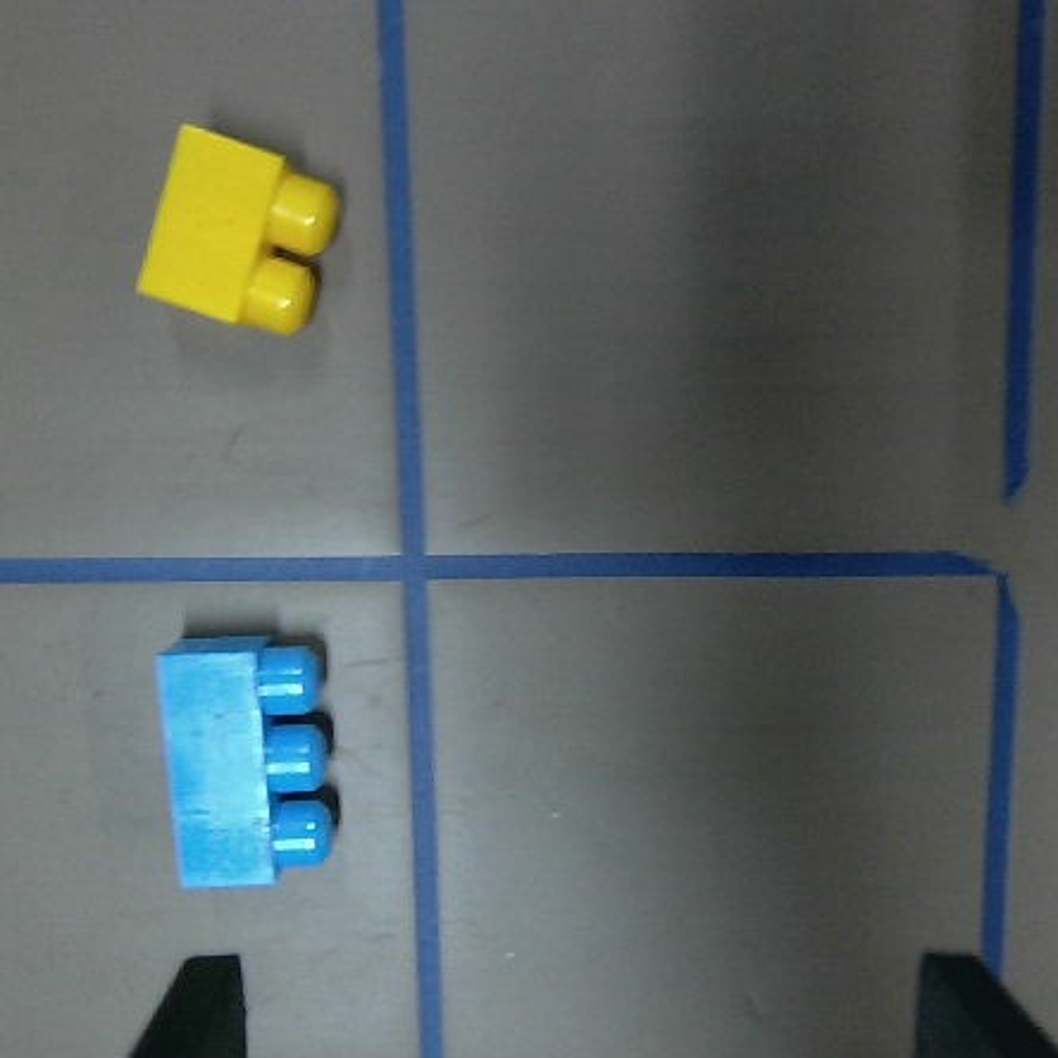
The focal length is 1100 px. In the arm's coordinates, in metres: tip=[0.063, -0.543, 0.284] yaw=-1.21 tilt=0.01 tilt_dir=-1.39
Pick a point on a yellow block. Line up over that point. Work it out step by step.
Yellow block: pixel (234, 208)
Spot straight below the gripper: (534, 635)
Gap right in the picture ≈ -0.105 m
Gap up in the picture ≈ 0.164 m
Picture right, in the arm's axes = (cos(yaw), sin(yaw)) = (cos(-1.21), sin(-1.21)) = (0.353, -0.936)
Picture up, in the arm's axes = (-sin(yaw), cos(yaw)) = (0.936, 0.353)
Move = gap right * picture right + gap up * picture up = -0.105 * (0.353, -0.936) + 0.164 * (0.936, 0.353) = (0.116, 0.156) m
Goal = tip + move = (0.063, -0.543) + (0.116, 0.156) = (0.179, -0.387) m
Distance to move = sqrt(0.116^2 + 0.156^2) = 0.194 m
Already lined up (within 0.02 m)? 0.194 >= 0.02, so no
